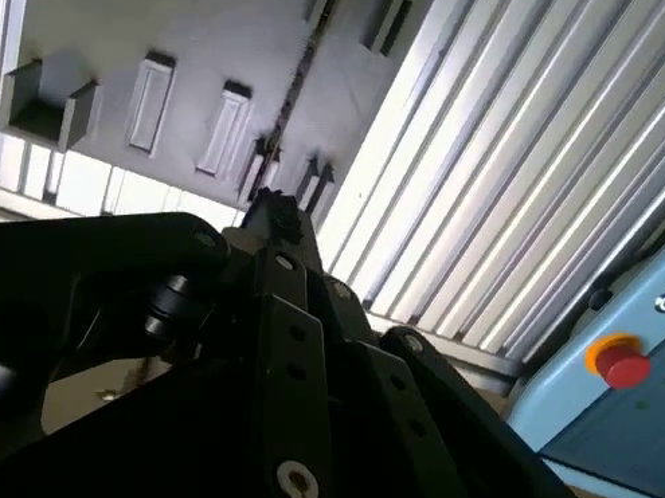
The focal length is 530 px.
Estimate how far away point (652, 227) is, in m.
0.36
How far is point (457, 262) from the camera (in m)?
0.37
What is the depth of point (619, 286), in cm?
34.9
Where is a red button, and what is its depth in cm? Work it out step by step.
Pixel: (622, 367)
Opposite edges: (614, 346), (633, 386)
Apparent span = sqrt((633 - 614)^2 + (386 - 346)^2) = 44 px
True span ≈ 2.9 cm
Depth = focal length * true span / apparent span = 530 * 2.9 / 44 = 34.9 cm
